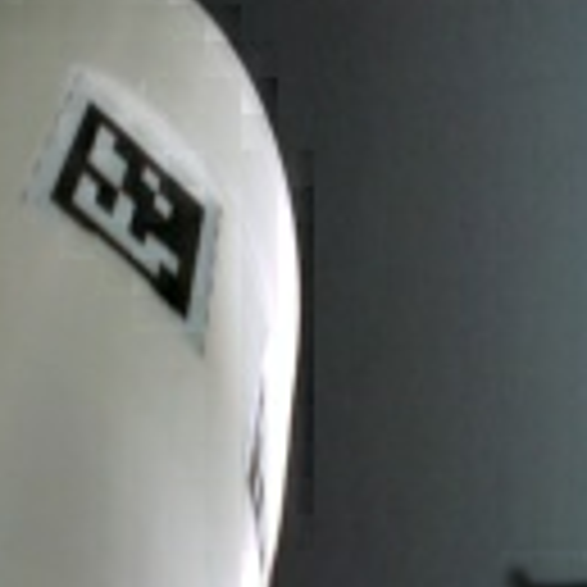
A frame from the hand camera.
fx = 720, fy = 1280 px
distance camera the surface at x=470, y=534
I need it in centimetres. Estimated at 17.5 cm.
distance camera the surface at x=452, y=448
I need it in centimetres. Estimated at 17.0 cm.
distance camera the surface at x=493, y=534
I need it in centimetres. Estimated at 17.5 cm.
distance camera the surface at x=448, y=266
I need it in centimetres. Estimated at 16.1 cm.
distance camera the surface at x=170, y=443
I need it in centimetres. Estimated at 8.4 cm.
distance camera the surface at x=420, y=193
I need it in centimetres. Estimated at 15.7 cm.
